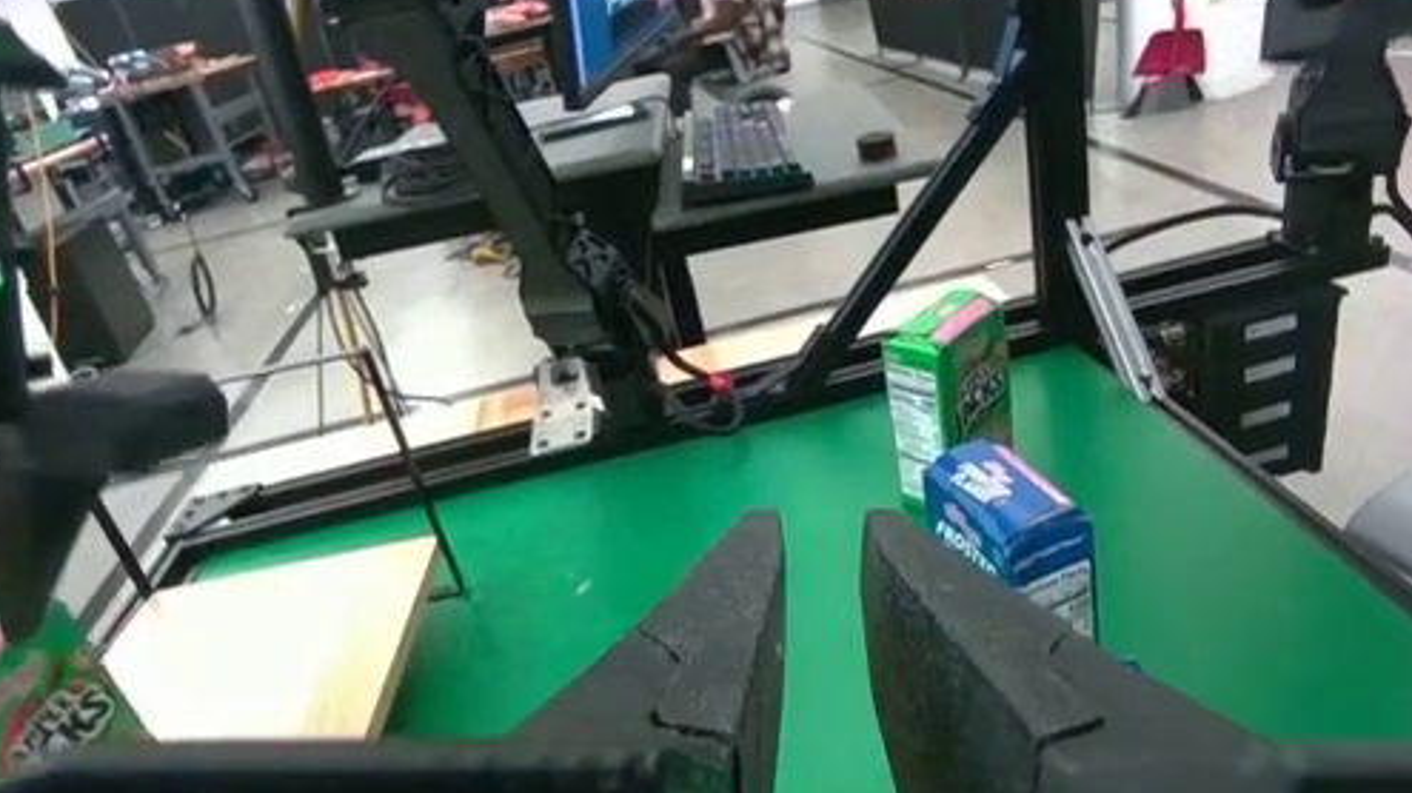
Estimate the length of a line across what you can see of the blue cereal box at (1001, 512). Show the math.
Real size ≈ 8.2 cm
Endpoints: (930, 465), (1093, 574)
Size in pixels = sqrt((1093 - 930)^2 + (574 - 465)^2) = 196 px
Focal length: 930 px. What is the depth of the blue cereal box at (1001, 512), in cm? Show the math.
Depth = focal length * real size / size in pixels = 930 * 8.2 / 196 = 38.9 cm
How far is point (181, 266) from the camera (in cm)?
455.6
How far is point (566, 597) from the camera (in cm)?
58.4
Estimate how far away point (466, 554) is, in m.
0.648
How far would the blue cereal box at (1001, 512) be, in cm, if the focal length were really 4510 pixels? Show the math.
Depth = focal length * real size / size in pixels = 4510 * 8.2 / 196 = 188.7 cm
